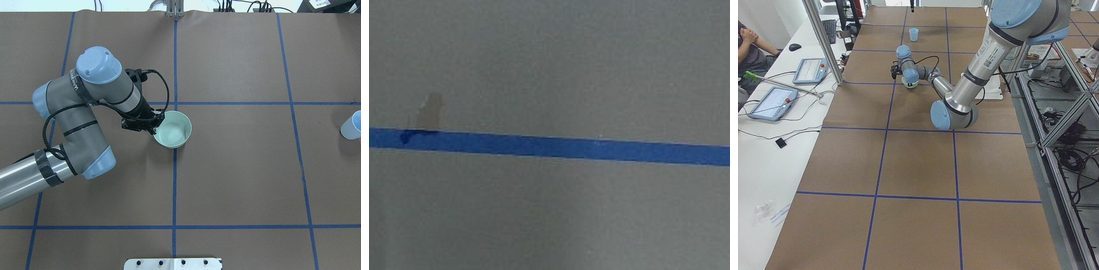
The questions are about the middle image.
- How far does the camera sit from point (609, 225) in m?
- 0.301 m
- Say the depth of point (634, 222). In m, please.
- 0.300 m
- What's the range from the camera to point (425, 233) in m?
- 0.313 m
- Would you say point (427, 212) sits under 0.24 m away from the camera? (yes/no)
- no
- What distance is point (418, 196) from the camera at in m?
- 0.314 m
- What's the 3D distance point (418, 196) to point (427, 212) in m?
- 0.009 m
